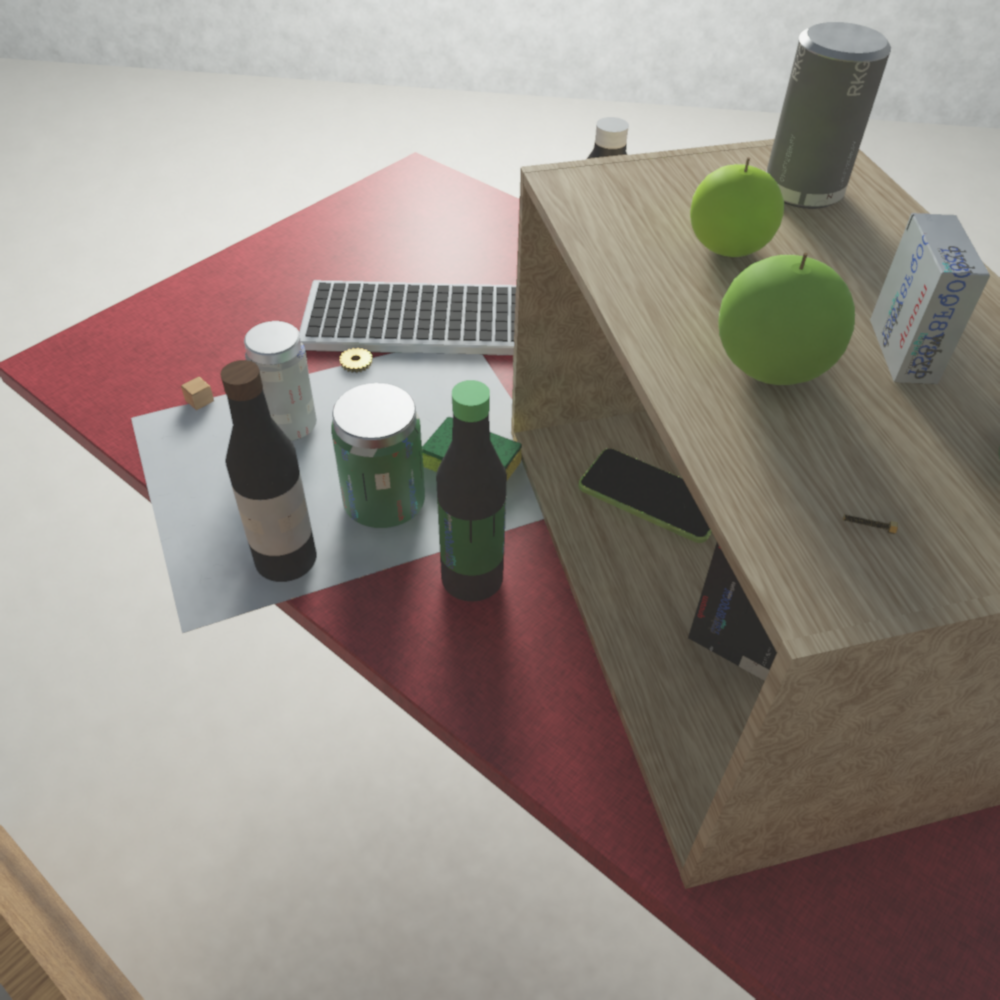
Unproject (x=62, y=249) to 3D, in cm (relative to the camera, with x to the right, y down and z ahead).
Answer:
(-128.1, -73.3, 265.9)

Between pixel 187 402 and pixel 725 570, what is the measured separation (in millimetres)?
636

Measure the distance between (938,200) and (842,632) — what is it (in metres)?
2.967

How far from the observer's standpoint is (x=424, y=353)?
1.098 metres

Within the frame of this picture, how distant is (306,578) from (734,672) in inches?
15.85

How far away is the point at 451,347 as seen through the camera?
3.578 feet

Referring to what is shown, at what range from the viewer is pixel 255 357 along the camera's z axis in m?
0.906

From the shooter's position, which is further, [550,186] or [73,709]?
[73,709]

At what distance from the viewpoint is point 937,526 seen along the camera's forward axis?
50.7 centimetres

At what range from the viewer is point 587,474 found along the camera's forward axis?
93.9 centimetres

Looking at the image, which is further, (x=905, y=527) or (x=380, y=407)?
(x=380, y=407)

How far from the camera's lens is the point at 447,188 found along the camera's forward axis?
1367mm

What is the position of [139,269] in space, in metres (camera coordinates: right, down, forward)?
(-1.031, -0.659, 2.597)

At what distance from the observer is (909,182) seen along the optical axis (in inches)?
118.80

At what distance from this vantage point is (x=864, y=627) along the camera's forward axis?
459 mm

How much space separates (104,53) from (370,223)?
2894 mm

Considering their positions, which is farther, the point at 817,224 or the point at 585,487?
the point at 585,487
